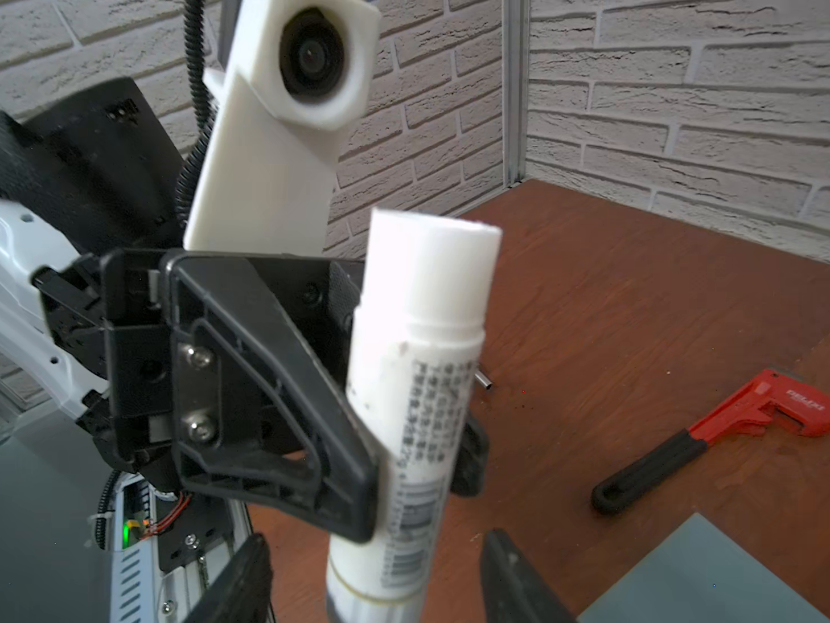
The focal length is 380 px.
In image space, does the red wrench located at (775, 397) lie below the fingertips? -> No.
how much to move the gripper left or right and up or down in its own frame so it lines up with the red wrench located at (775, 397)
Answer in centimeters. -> Move 35.5cm right and 11.1cm down.
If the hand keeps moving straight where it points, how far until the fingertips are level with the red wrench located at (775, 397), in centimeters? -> The red wrench located at (775, 397) is 21.1cm ahead.
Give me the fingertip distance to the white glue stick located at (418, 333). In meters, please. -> Looks like 0.059m.
